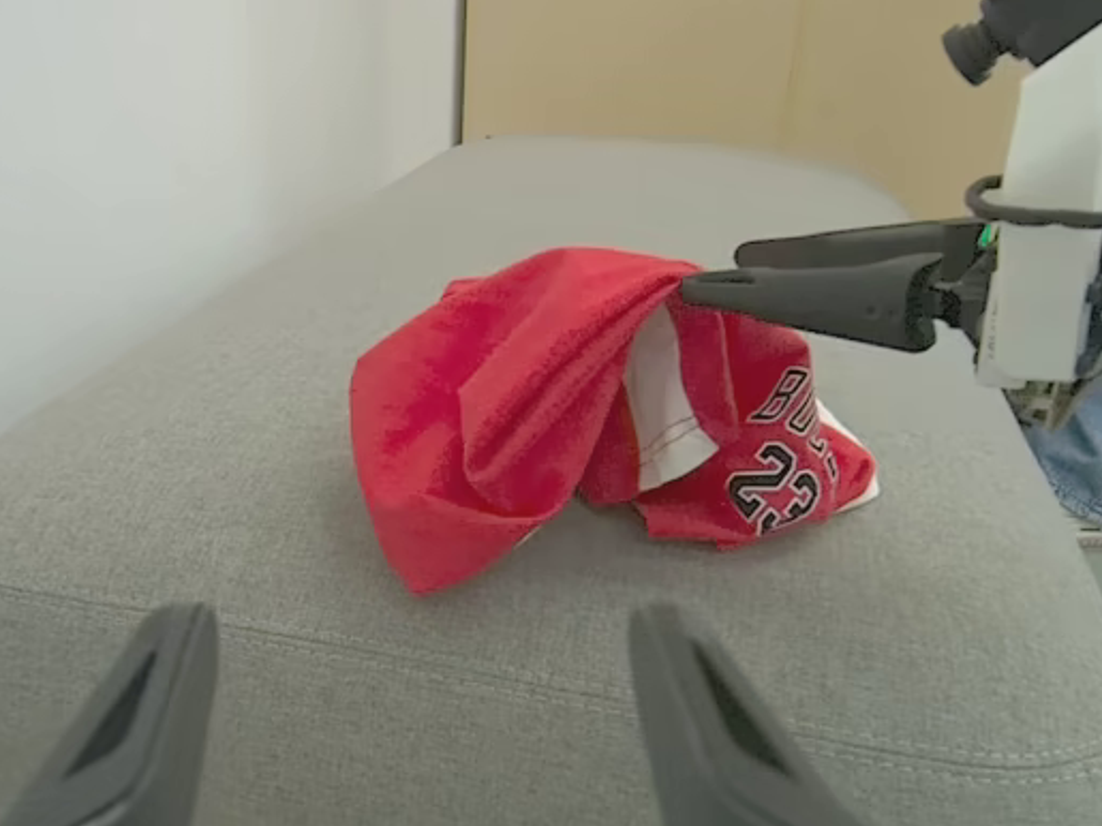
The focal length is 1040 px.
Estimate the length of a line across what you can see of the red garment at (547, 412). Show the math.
Real size ~ 17.5 cm
Opposite edges: (354, 441), (809, 373)
Size in pixels = sqrt((809 - 354)**2 + (441 - 373)**2) = 460 px
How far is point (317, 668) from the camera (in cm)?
40.0
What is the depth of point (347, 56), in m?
1.425
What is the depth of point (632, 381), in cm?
38.3
